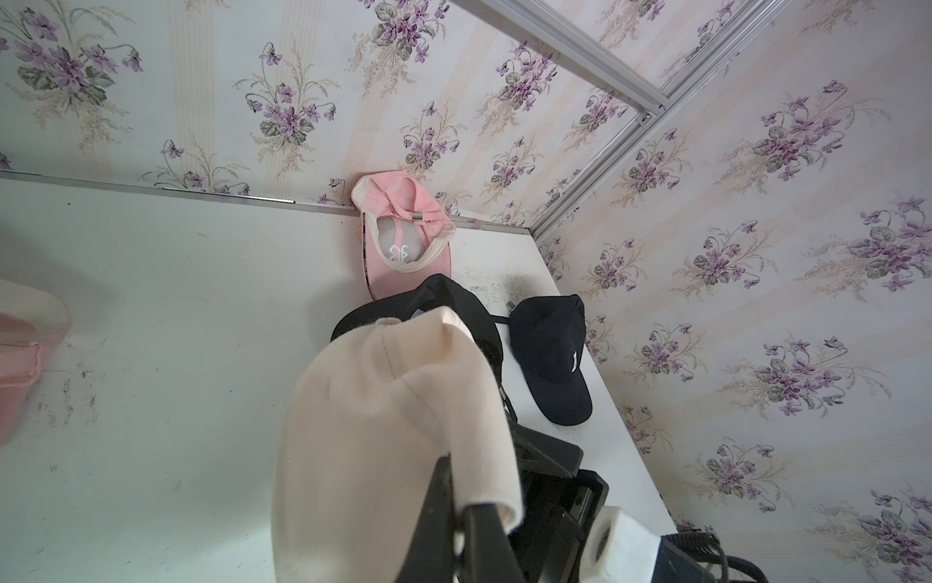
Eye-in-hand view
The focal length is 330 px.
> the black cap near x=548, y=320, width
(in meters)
0.119 m
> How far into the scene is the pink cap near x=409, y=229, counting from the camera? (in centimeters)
64.0 cm
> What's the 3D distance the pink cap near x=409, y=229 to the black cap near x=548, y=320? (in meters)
0.312 m
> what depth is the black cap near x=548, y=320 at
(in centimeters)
60.3 cm
